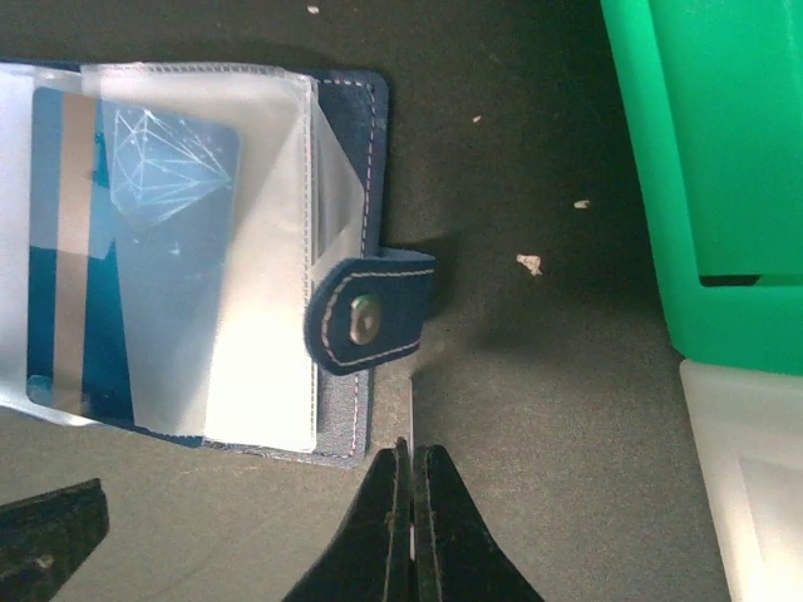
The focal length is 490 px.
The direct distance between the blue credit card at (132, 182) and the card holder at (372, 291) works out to 72 mm.
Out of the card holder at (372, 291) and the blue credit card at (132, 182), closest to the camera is the card holder.
